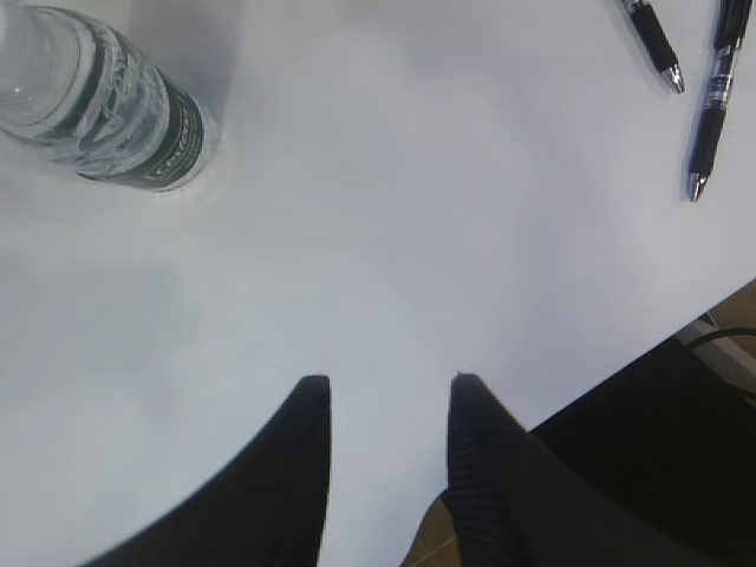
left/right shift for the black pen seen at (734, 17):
Right: 7.9 inches
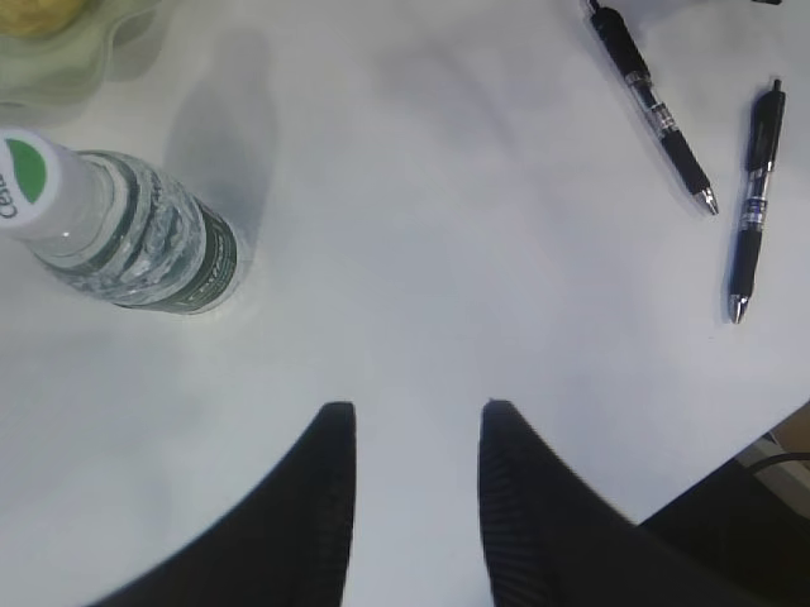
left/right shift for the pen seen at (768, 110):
Right: 8.2 inches
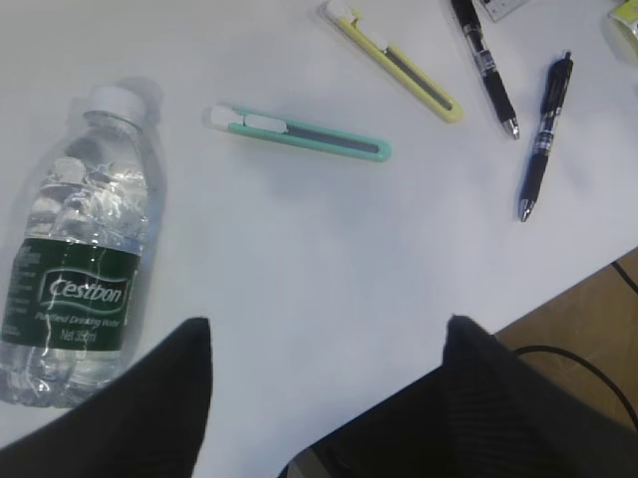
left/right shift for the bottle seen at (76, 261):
Left: 5.1 inches
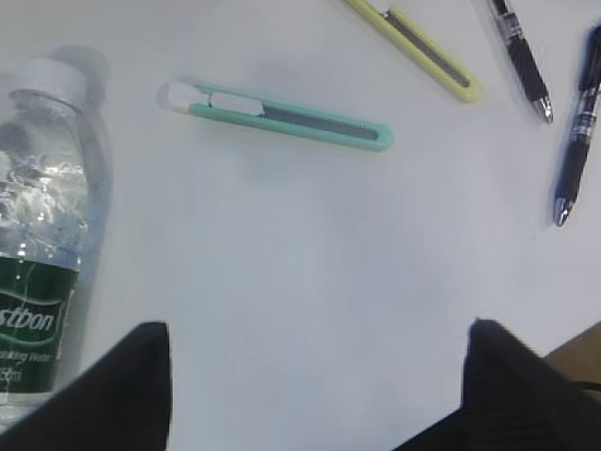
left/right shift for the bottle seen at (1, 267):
Left: 5.1 inches
